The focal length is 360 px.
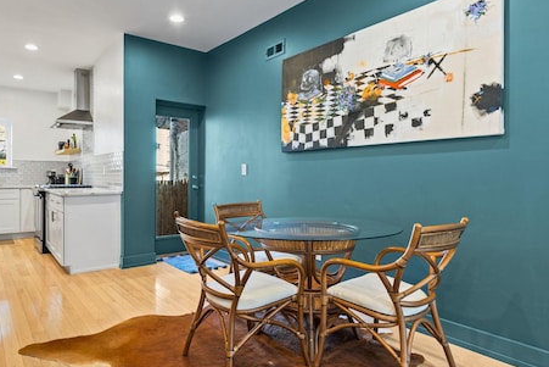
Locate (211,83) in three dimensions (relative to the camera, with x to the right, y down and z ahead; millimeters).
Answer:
(-885, -1381, 4793)

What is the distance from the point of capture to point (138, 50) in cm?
422

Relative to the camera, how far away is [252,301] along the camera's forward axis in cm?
196

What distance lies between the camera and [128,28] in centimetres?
396

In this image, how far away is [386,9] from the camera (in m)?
2.85

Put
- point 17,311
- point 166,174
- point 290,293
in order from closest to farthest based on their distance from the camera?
point 290,293 < point 17,311 < point 166,174

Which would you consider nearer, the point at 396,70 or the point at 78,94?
the point at 396,70

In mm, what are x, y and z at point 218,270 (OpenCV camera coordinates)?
(-657, 985, 4080)

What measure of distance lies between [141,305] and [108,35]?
321cm

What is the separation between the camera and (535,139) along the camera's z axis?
2229 mm

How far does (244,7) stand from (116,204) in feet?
8.80

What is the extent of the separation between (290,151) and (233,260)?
2.02 m

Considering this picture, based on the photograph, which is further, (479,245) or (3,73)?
(3,73)

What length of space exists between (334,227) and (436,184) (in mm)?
820

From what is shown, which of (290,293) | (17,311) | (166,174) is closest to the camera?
(290,293)

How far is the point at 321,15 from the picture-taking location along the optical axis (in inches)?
132

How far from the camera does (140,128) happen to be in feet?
14.0

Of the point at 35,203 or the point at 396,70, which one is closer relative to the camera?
the point at 396,70

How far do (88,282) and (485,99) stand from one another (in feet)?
12.4

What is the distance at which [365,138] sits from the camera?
2.95 meters

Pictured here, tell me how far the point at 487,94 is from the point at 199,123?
3593 millimetres

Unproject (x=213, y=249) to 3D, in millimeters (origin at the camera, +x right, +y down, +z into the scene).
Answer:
(-328, 344, 1871)

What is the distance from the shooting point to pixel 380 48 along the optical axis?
2851mm
